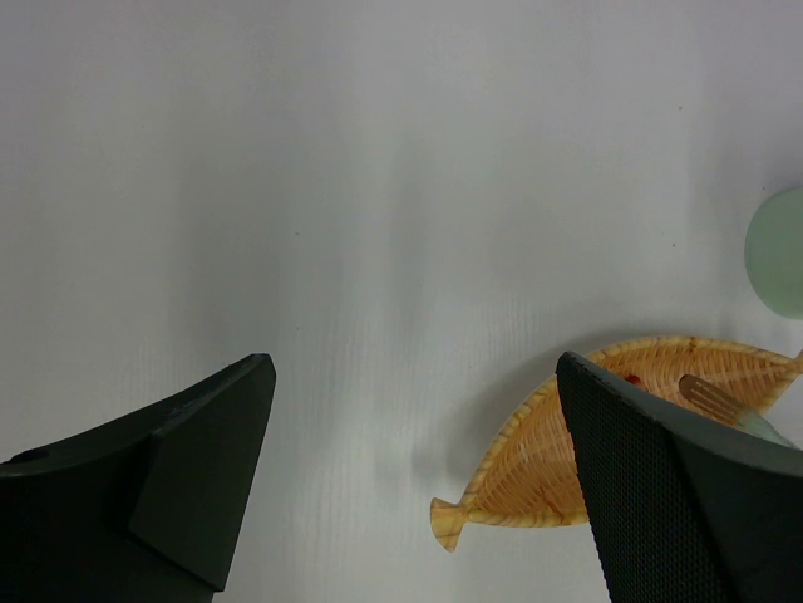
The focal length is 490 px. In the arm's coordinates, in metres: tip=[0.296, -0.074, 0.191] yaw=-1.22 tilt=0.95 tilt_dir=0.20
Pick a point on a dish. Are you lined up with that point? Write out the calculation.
Dish: pixel (540, 484)
Where the gripper would land if it went straight down: (358, 350)
Gap right in the picture ≈ 0.120 m
Gap up in the picture ≈ -0.090 m
Picture right, in the arm's axes = (cos(yaw), sin(yaw)) = (cos(-1.22), sin(-1.22)) = (0.344, -0.939)
Picture up, in the arm's axes = (-sin(yaw), cos(yaw)) = (0.939, 0.344)
Move = gap right * picture right + gap up * picture up = 0.120 * (0.344, -0.939) + (-0.090) * (0.939, 0.344) = (-0.043, -0.144) m
New position = tip + move = (0.296, -0.074) + (-0.043, -0.144) = (0.253, -0.218) m
Distance to move = sqrt((-0.043)^2 + (-0.144)^2) = 0.150 m
Lined up (within 0.02 m)? 0.150 >= 0.02, so no
